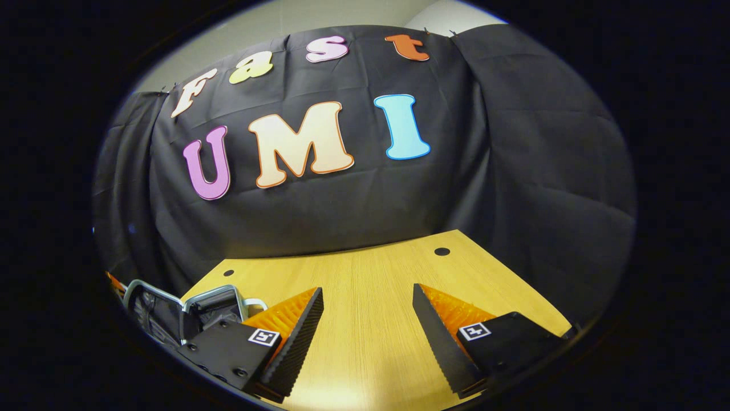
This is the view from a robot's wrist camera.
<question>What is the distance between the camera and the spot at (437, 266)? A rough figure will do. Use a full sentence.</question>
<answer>From the lens, the spot at (437, 266) is about 52 cm away.</answer>
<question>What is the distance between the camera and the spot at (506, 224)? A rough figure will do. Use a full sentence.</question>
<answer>From the lens, the spot at (506, 224) is about 67 cm away.</answer>
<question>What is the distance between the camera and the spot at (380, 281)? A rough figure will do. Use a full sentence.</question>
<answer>From the lens, the spot at (380, 281) is about 50 cm away.</answer>
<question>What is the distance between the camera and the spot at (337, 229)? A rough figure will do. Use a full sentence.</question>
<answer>From the lens, the spot at (337, 229) is about 68 cm away.</answer>
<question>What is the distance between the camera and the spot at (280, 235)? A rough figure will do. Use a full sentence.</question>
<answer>From the lens, the spot at (280, 235) is about 66 cm away.</answer>
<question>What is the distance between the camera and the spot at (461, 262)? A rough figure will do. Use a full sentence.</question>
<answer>From the lens, the spot at (461, 262) is about 50 cm away.</answer>
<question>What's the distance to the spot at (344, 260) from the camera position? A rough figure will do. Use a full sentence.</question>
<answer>Measured from the camera, the spot at (344, 260) is 64 cm away.</answer>
